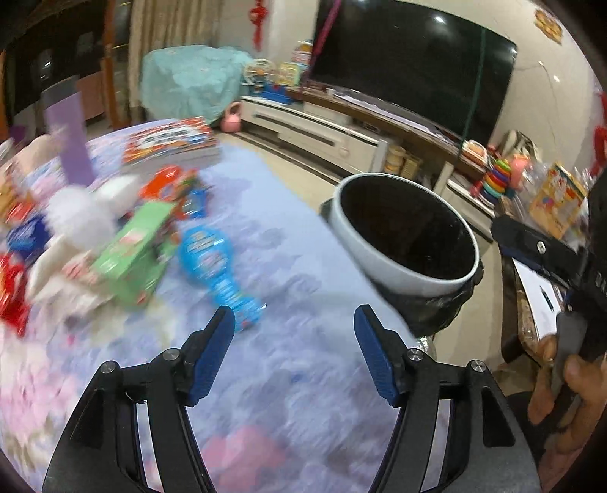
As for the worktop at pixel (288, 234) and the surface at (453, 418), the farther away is the worktop at pixel (288, 234).
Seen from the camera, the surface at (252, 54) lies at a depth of 1499 mm.
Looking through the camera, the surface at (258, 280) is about 192 mm away.
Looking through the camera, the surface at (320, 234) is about 232 mm away.
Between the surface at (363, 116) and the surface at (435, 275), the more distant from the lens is the surface at (363, 116).
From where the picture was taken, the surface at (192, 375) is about 66 mm away.
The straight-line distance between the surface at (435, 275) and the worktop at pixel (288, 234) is 230 mm.
